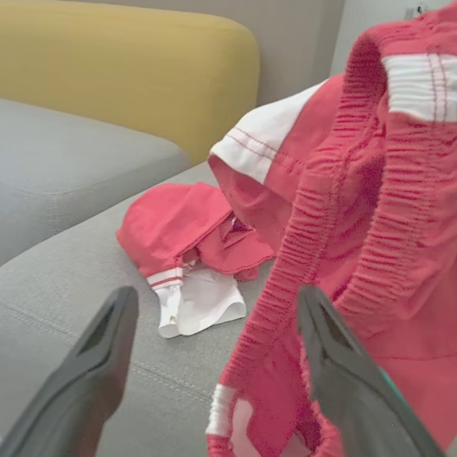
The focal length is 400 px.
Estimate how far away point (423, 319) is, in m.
0.154
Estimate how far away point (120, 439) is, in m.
0.433
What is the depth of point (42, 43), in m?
1.339
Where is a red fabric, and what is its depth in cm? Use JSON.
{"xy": [181, 230], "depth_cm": 45.7}
